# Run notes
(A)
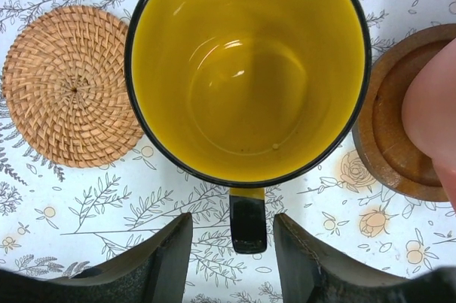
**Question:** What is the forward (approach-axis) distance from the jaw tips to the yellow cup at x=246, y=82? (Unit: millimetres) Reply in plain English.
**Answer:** It's 57 millimeters.

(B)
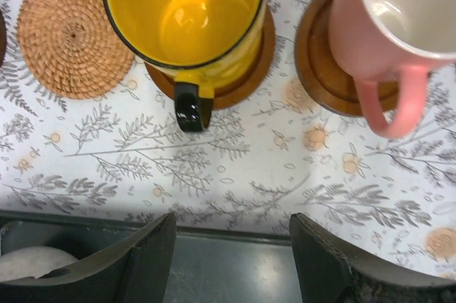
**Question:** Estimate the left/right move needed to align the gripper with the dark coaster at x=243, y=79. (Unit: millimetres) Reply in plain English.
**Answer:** From here, 7 millimeters to the right.

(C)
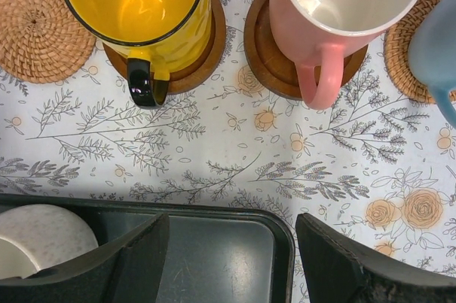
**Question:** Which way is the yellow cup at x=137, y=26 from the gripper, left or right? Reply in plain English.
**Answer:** Easy: left.

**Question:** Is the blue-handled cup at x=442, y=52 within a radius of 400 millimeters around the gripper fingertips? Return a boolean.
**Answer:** True

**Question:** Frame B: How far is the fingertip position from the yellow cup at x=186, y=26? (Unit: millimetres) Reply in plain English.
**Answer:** That's about 174 millimeters.

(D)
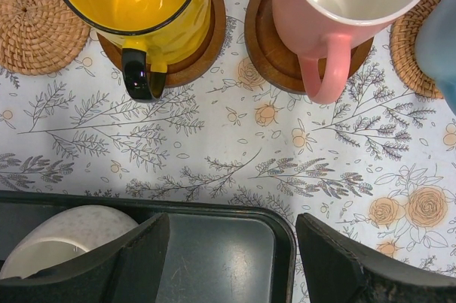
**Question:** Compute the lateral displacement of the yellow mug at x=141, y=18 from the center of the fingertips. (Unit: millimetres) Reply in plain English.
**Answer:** For the yellow mug at x=141, y=18: 76 millimeters to the left.

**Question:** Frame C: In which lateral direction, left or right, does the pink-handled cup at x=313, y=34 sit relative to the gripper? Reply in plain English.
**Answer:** It's right for the pink-handled cup at x=313, y=34.

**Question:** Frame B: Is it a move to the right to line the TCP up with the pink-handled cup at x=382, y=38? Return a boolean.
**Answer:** True

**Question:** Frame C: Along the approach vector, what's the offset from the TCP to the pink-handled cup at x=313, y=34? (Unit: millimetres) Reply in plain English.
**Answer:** That'd be 93 millimeters.

